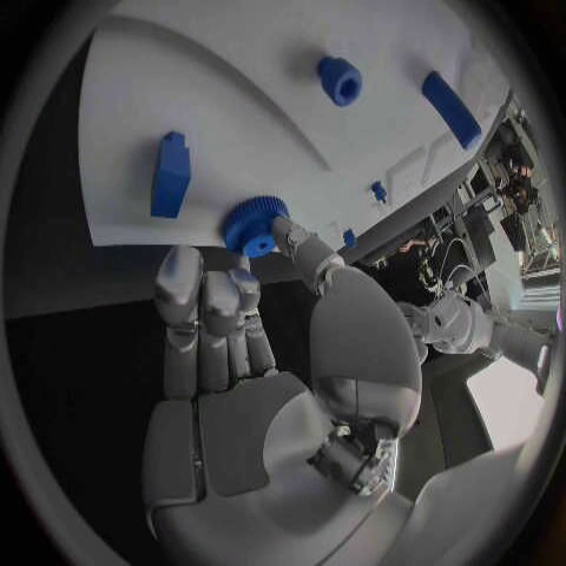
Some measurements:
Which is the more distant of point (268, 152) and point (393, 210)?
point (393, 210)

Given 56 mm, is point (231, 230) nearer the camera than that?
no

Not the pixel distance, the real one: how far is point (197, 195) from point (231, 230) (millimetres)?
37

